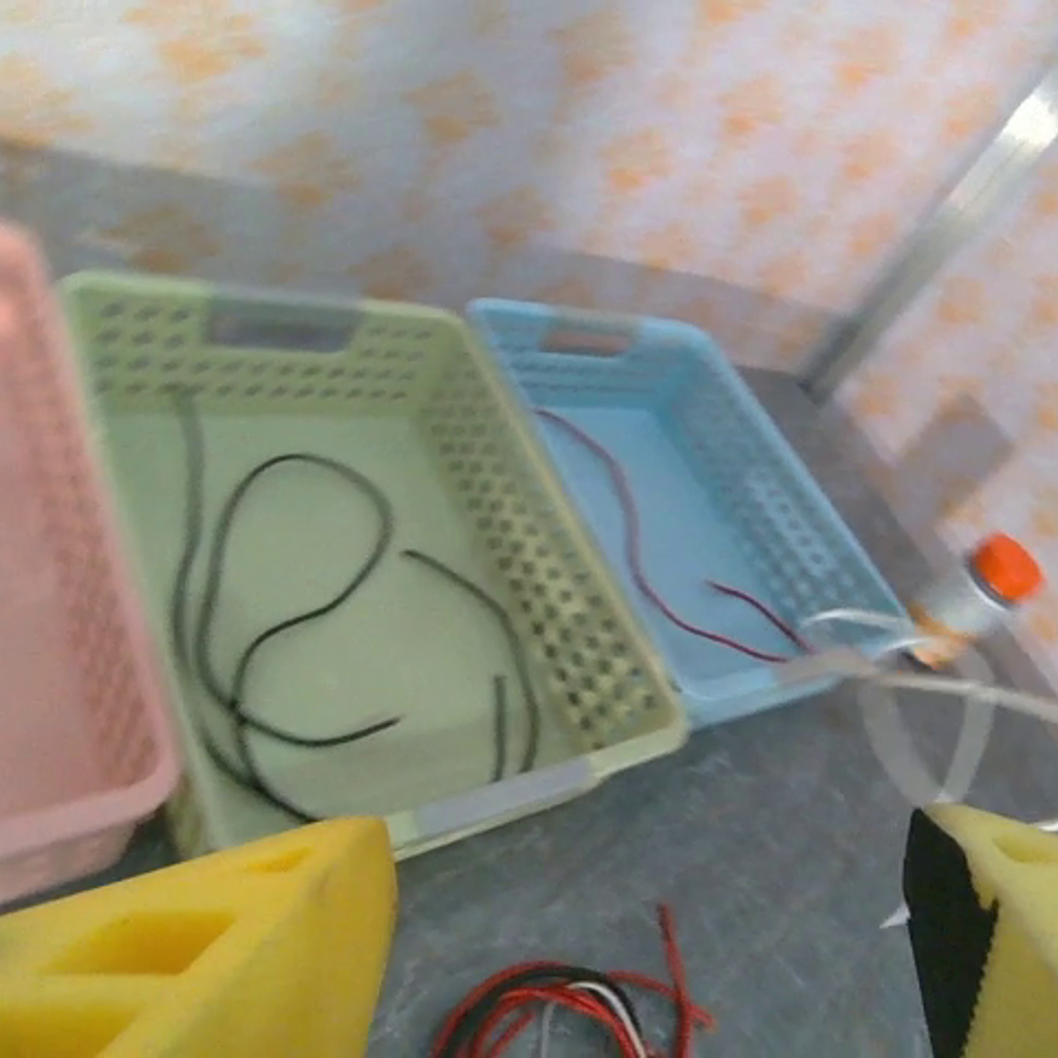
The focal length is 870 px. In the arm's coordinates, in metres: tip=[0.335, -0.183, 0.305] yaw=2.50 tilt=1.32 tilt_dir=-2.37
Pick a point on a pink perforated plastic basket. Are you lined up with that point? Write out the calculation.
Pink perforated plastic basket: at (60, 739)
Going straight down, the gripper lands: below the picture
Gap right in the picture ≈ -0.098 m
Gap up in the picture ≈ 0.145 m
Picture right, in the arm's axes = (cos(yaw), sin(yaw)) = (cos(2.50), sin(2.50)) = (-0.801, 0.598)
Picture up, in the arm's axes = (-sin(yaw), cos(yaw)) = (-0.598, -0.801)
Move = gap right × picture right + gap up × picture up = -0.098 × (-0.801, 0.598) + 0.145 × (-0.598, -0.801) = (-0.008, -0.175) m
New position = tip + move = (0.335, -0.183) + (-0.008, -0.175) = (0.327, -0.358) m
Distance to move = √((-0.008)² + (-0.175)²) = 0.175 m
Lined up (within 0.02 m)? 0.175 ≥ 0.02, so no
